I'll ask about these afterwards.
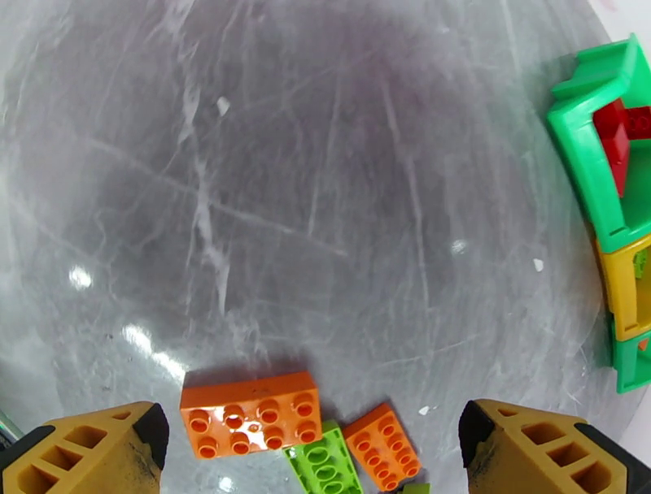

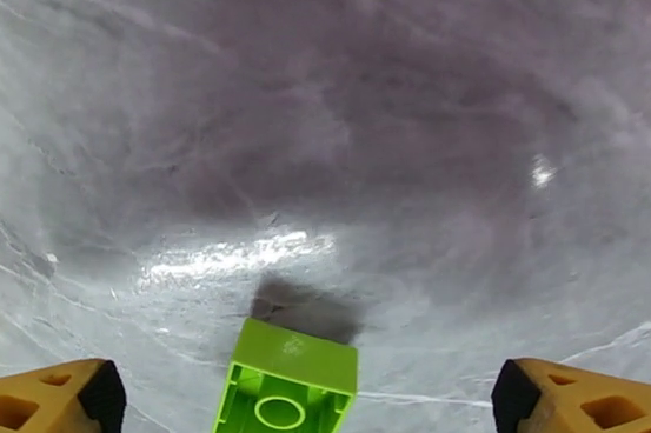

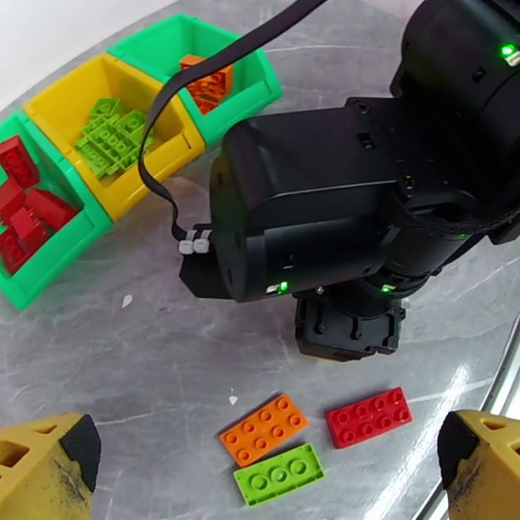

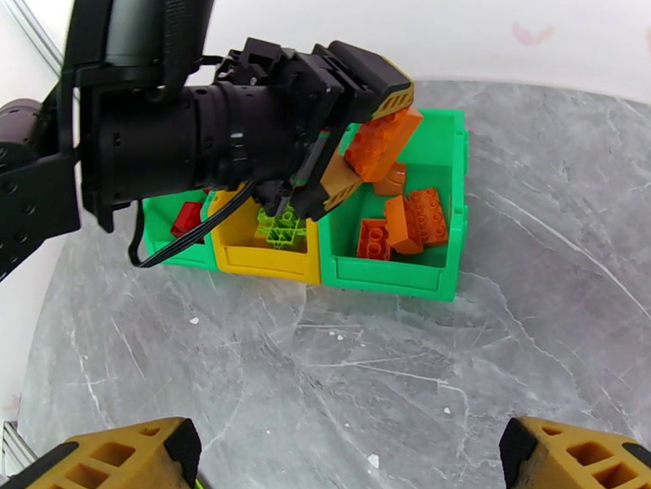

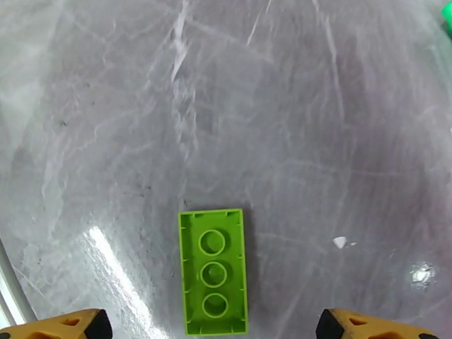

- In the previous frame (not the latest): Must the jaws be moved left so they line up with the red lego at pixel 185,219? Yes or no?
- Yes
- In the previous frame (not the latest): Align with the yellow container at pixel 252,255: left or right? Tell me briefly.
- Confirmed: left.
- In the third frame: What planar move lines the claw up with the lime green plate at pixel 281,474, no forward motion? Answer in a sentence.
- Adjust 0.6cm right and 19.4cm down.
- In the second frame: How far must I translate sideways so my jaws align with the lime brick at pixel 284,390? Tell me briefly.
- 0.7cm left, more or less.
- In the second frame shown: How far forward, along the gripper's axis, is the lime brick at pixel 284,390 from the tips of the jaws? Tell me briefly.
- Close to 1.5cm.
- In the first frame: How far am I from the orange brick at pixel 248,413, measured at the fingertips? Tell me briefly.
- Roughly 6.0cm.
